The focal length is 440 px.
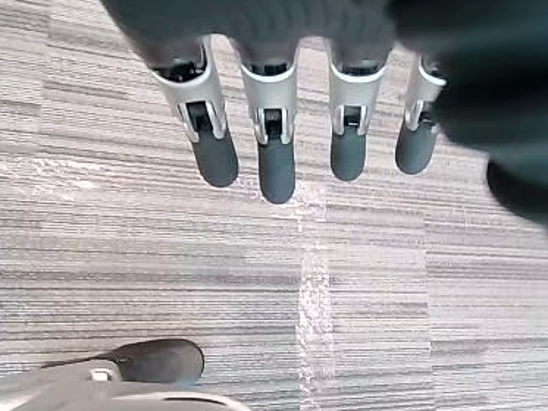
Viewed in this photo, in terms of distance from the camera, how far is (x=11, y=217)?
1.679ft

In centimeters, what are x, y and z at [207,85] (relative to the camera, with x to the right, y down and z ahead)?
(-1.8, -3.4, 13.1)

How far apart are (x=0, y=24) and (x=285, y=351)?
0.511 metres

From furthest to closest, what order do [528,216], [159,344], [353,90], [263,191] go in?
1. [159,344]
2. [263,191]
3. [353,90]
4. [528,216]

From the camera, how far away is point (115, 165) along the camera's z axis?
0.549 metres

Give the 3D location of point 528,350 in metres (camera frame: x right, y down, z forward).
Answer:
(0.405, 0.229, 0.663)

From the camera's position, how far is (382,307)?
0.604 m

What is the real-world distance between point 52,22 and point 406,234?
529mm

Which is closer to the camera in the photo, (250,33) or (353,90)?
(250,33)

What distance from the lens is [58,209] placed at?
52.4cm

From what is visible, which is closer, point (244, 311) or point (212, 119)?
point (212, 119)

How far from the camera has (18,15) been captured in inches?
21.99

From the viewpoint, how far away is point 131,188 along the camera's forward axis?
0.548m

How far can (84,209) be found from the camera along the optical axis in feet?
1.739

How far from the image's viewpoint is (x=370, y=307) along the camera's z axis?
60.0cm

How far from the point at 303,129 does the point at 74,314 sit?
372 mm

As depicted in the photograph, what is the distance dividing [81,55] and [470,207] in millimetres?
583

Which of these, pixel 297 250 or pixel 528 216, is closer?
pixel 528 216

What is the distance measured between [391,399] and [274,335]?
0.634ft

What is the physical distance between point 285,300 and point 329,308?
0.064 metres

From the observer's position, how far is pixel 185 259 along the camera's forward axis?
546 millimetres

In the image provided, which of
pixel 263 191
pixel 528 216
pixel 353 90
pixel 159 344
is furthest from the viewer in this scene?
pixel 159 344

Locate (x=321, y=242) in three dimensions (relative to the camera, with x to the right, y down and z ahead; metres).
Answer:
(0.065, 0.051, 0.599)
